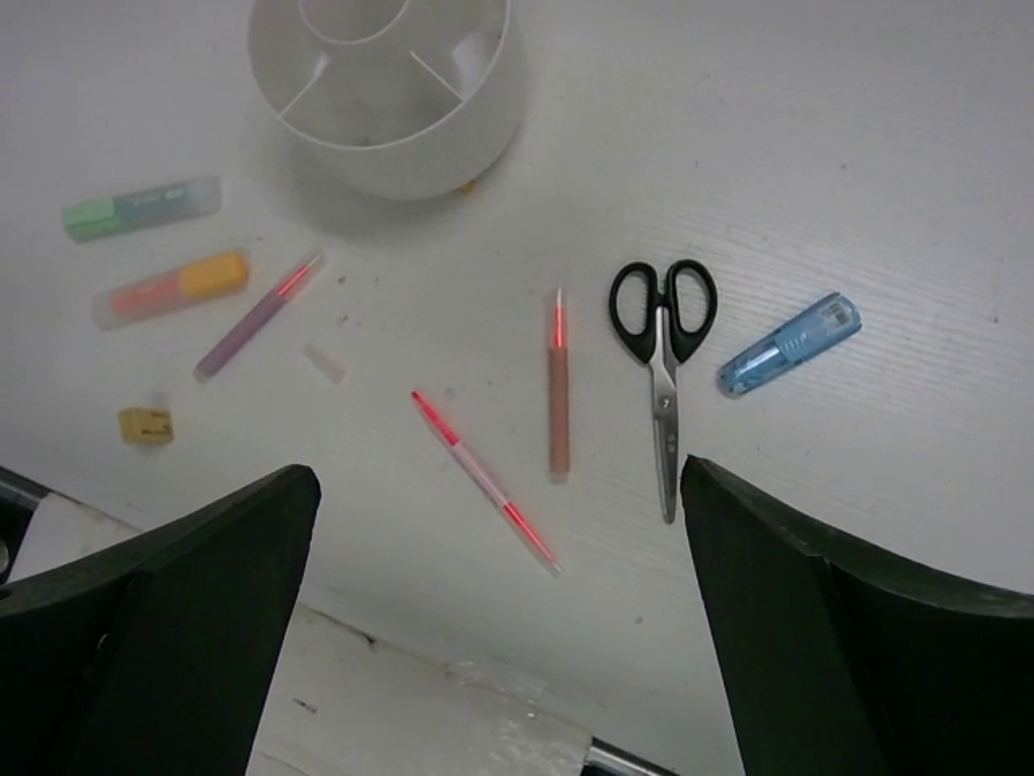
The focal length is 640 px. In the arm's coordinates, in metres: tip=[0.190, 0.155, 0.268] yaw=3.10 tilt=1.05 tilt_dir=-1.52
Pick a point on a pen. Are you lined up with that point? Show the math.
Pen: pixel (443, 432)
Where the gripper would land if lowered straight down: (576, 489)
Gap right in the image ≈ -0.082 m
Gap up in the image ≈ 0.036 m
Image right, in the arm's axes = (cos(yaw), sin(yaw)) = (cos(3.10), sin(3.10)) = (-0.999, 0.042)
Image up, in the arm's axes = (-sin(yaw), cos(yaw)) = (-0.042, -0.999)
Move = gap right × image right + gap up × image up = -0.082 × (-0.999, 0.042) + 0.036 × (-0.042, -0.999) = (0.080, -0.039) m
Goal = tip + move = (0.190, 0.155) + (0.080, -0.039) = (0.270, 0.116) m
Length of the move = √(0.080² + (-0.039)²) = 0.089 m
Lined up (within 0.02 m)? 0.089 ≥ 0.02, so no
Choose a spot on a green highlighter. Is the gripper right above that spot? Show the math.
Green highlighter: pixel (91, 219)
Where the gripper would land if lowered straight down: (576, 489)
Gap right in the image ≈ -0.333 m
Gap up in the image ≈ 0.190 m
Image right, in the arm's axes = (cos(yaw), sin(yaw)) = (cos(3.10), sin(3.10)) = (-0.999, 0.042)
Image up, in the arm's axes = (-sin(yaw), cos(yaw)) = (-0.042, -0.999)
Move = gap right × image right + gap up × image up = -0.333 × (-0.999, 0.042) + 0.190 × (-0.042, -0.999) = (0.325, -0.204) m
Goal = tip + move = (0.190, 0.155) + (0.325, -0.204) = (0.515, -0.049) m
Length of the move = √(0.325² + (-0.204)²) = 0.384 m
Lined up (within 0.02 m)? 0.384 ≥ 0.02, so no
